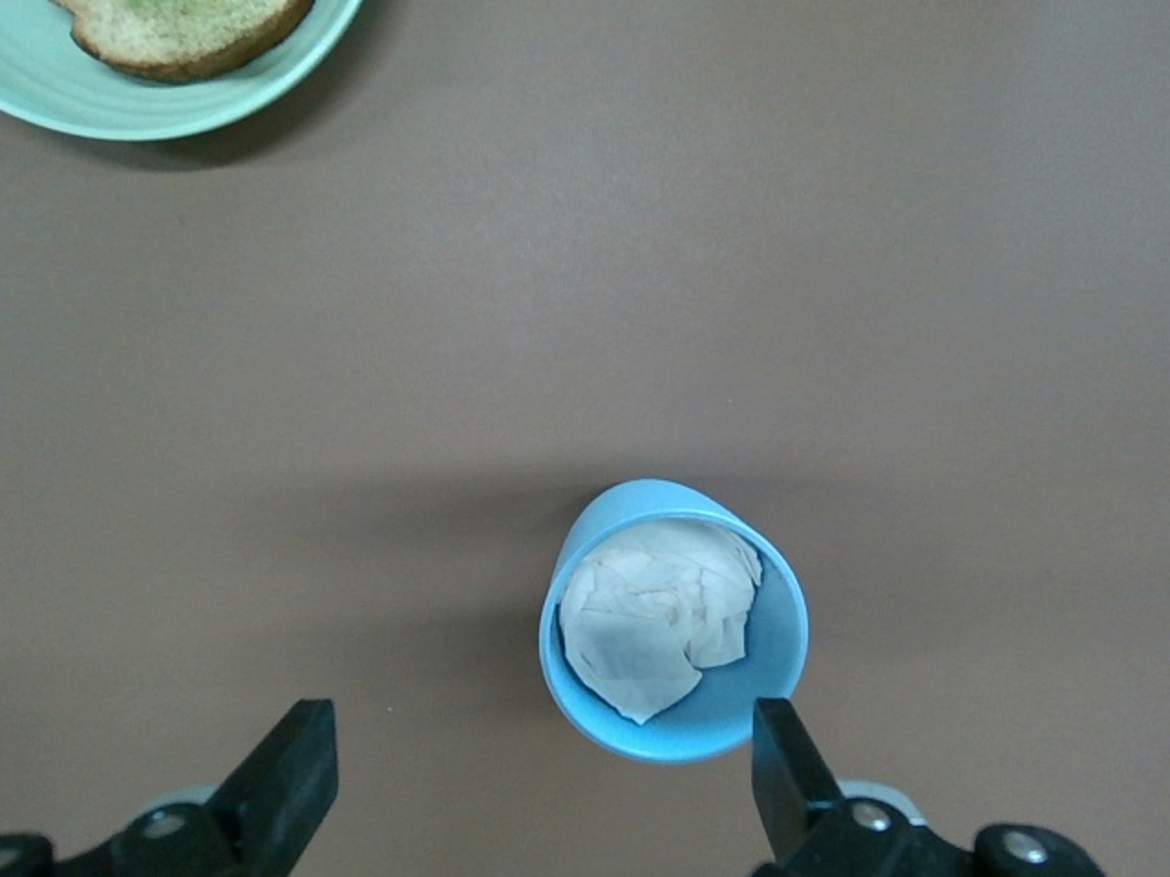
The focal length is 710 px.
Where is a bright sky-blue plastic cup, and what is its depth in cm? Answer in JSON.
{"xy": [708, 722], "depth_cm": 22.5}
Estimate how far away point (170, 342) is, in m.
0.287
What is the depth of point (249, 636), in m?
0.306
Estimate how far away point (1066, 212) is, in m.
0.290
